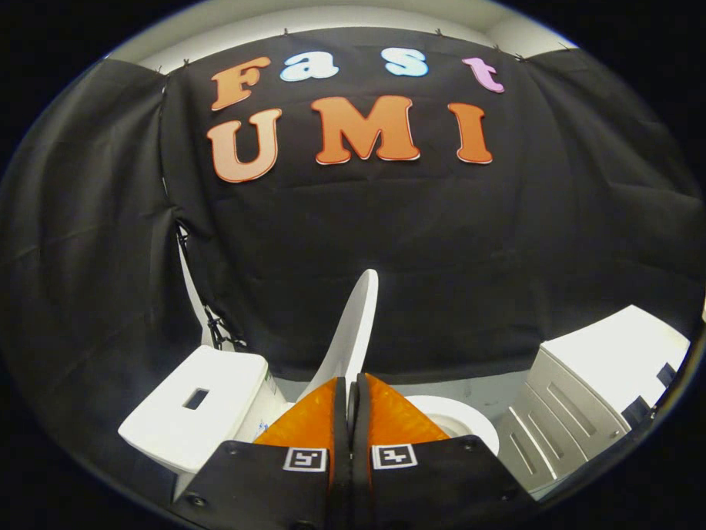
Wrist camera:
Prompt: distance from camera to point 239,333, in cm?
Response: 143.3 cm

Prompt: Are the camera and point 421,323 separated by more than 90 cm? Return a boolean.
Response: true

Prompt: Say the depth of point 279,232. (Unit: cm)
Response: 107.0 cm

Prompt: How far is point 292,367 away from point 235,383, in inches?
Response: 40.8 in

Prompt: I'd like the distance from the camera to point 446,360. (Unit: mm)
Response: 1277 mm

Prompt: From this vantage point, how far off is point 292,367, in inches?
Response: 54.8 in

